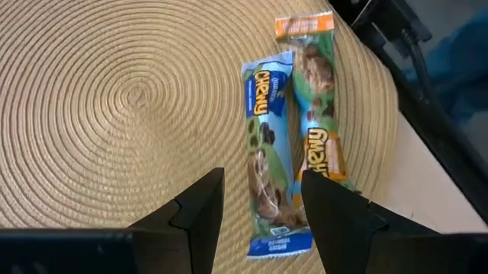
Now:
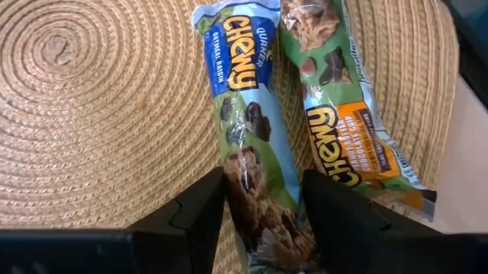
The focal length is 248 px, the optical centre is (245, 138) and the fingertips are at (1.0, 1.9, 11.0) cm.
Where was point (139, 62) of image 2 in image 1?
[191, 104]
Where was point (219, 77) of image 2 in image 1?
[249, 107]
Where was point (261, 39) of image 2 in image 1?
[274, 84]
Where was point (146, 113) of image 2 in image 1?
[197, 137]
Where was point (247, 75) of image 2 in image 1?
[262, 106]
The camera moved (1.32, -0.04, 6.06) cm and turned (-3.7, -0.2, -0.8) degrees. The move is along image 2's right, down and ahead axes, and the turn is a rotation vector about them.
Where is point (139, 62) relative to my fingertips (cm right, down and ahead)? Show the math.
Same point in image 1: (191, 104)
Lens distortion: small
With the camera's turn undone = (191, 104) rotated by (3.7, 0.2, 0.8) degrees = (192, 87)
Disparity in x = 192 - 139 = 53 px
Pixels from centre = 192 - 245 = -53 px
Depth = (focal length * move right - pixels from centre * move ahead) / disparity = (248 * 1.32 - (-53) * 6.06) / 53 = (327.36 - (-321.18)) / 53 = 648.54 / 53 = 12.2 cm
Right of the camera = (x - centre x) * depth / focal length = (139 - 245) * 12.2 / 248 = -5.2 cm
Down from the camera = (y - centre y) * depth / focal length = (62 - 138) * 12.2 / 248 = -3.7 cm
Offset = (right, down, depth) - fingertips = (-5.2, -3.7, 12.2) - (1.0, 1.9, 11.0) = (-6.2, -5.6, 1.2) cm
Between the fingers? no
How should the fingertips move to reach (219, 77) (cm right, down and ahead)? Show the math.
Same point in image 1: (249, 107)
Lens distortion: small
With the camera's turn undone = (249, 107) rotated by (3.7, 0.2, 0.8) degrees = (250, 91)
Disparity in x = 250 - 219 = 31 px
Pixels from centre = 250 - 245 = 5 px
Depth = (focal length * move right - pixels from centre * move ahead) / disparity = (248 * 1.32 - 5 * 6.06) / 31 = (327.36 - 30.3) / 31 = 297.06 / 31 = 9.6 cm
Right of the camera = (x - centre x) * depth / focal length = (219 - 245) * 9.6 / 248 = -1.0 cm
Down from the camera = (y - centre y) * depth / focal length = (77 - 138) * 9.6 / 248 = -2.4 cm
Offset = (right, down, depth) - fingertips = (-1.0, -2.4, 9.6) - (1.0, 1.9, 11.0) = (-2.0, -4.3, -1.4) cm
Between the fingers? no
